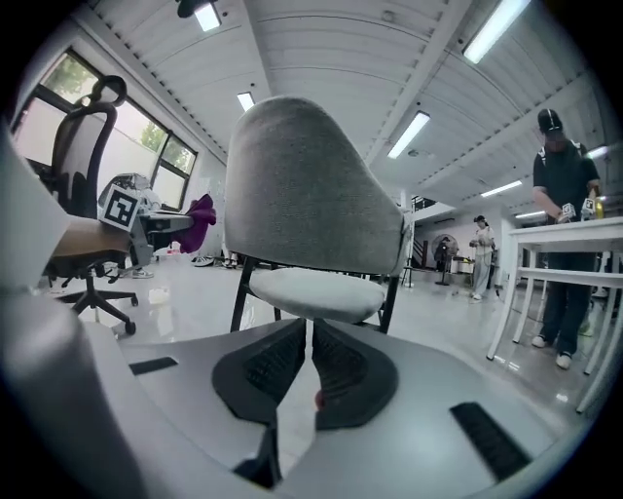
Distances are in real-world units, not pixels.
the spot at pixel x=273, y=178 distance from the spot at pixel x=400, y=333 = 1.39 m
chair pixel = x=312, y=194
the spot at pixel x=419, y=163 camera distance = 2.77 m
